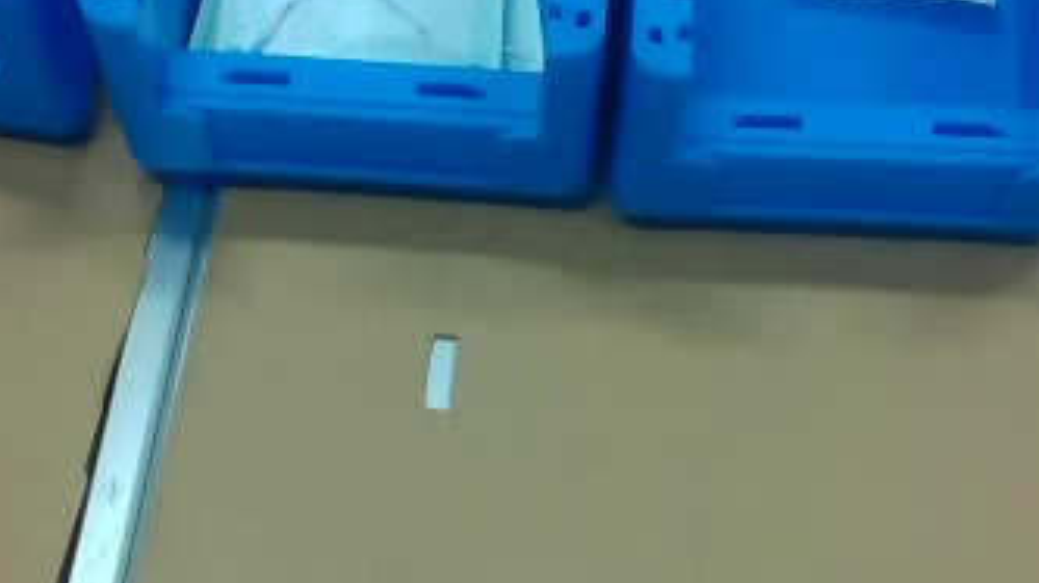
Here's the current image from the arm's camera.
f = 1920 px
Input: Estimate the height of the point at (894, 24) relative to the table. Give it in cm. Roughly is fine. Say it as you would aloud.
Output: Two centimetres.
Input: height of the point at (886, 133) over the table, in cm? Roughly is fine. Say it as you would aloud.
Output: Six centimetres.
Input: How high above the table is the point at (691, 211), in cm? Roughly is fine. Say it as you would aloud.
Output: Two centimetres.
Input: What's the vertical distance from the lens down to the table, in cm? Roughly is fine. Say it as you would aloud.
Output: Fifty-one centimetres.
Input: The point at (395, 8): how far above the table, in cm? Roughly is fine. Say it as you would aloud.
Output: Three centimetres.
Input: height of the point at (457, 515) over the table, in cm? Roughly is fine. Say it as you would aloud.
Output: Zero centimetres.
